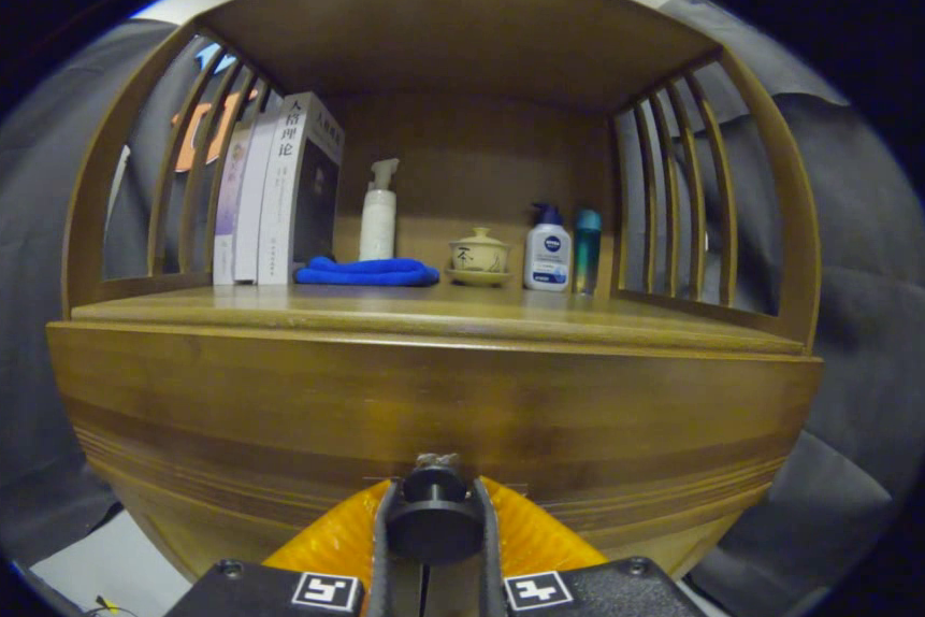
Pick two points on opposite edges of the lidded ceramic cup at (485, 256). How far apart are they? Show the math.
Actual size: about 7.0 cm
Endpoints: (450, 256), (508, 256)
Size in the image = 508 - 450 = 58 px
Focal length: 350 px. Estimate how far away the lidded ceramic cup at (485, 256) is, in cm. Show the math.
Depth = focal length * actual size / size in the image = 350 * 7.0 / 58 = 42.2 cm
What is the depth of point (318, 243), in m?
0.395
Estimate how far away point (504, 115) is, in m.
0.400
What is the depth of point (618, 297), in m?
0.445
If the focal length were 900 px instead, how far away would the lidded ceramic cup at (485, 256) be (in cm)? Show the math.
Depth = focal length * actual size / size in the image = 900 * 7.0 / 58 = 108.6 cm
